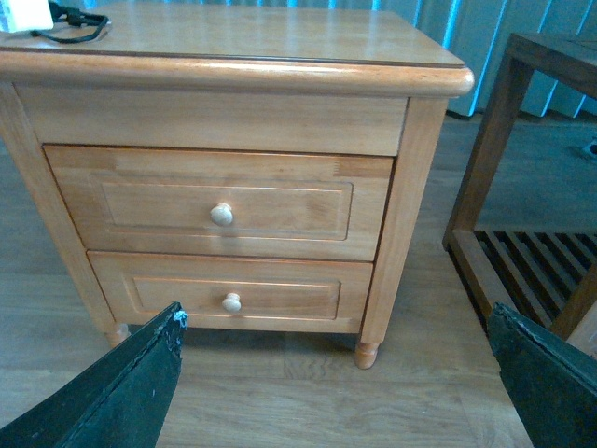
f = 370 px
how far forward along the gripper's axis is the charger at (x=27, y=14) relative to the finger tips 327mm
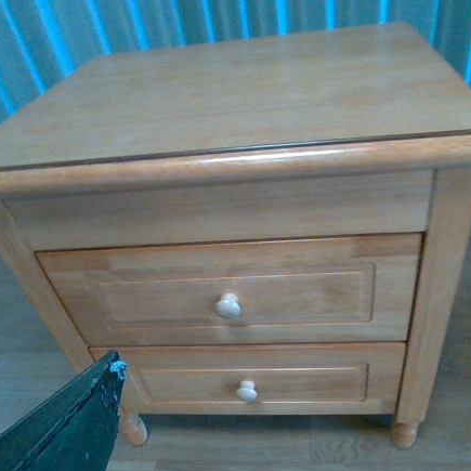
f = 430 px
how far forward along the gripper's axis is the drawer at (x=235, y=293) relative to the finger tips 290mm
